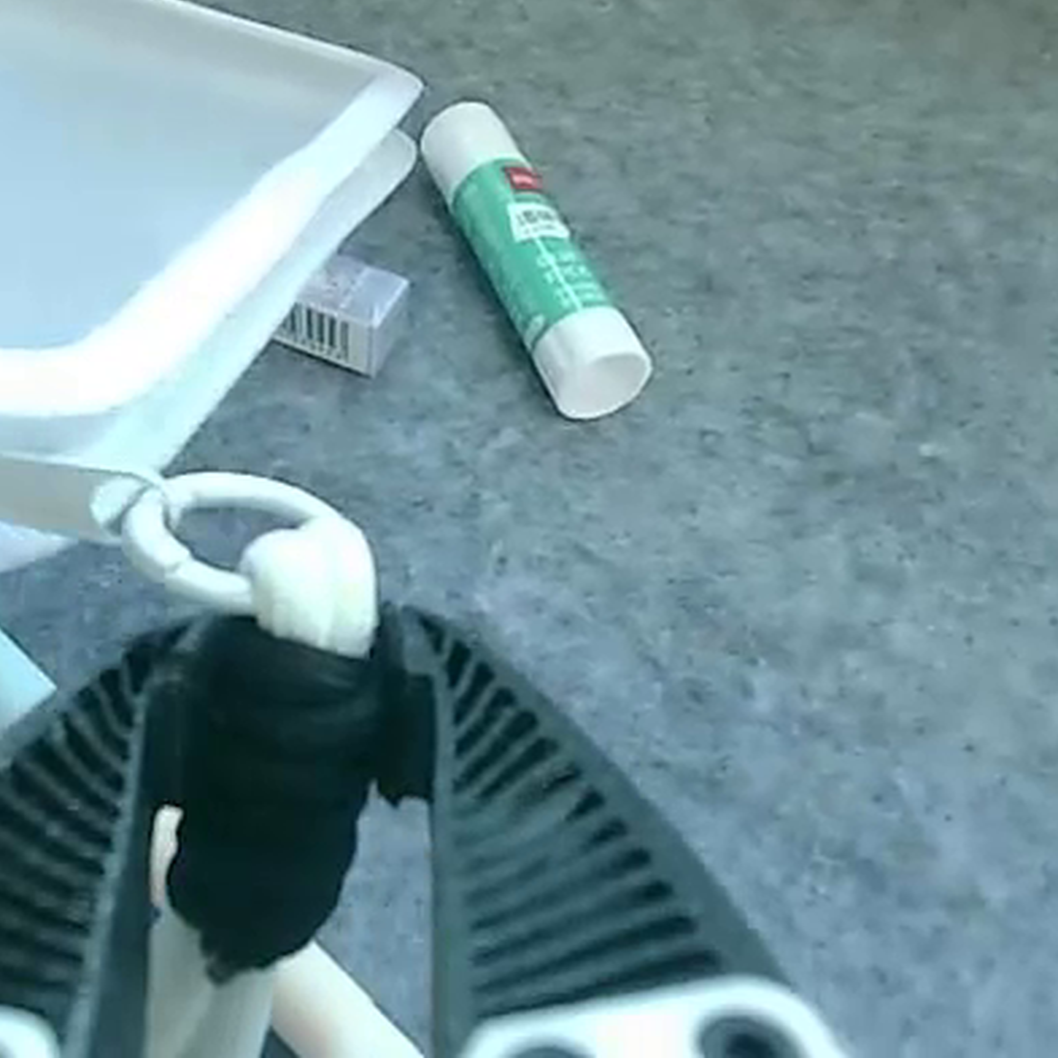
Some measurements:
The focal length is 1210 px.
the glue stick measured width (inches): 0.8
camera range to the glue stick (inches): 9.6
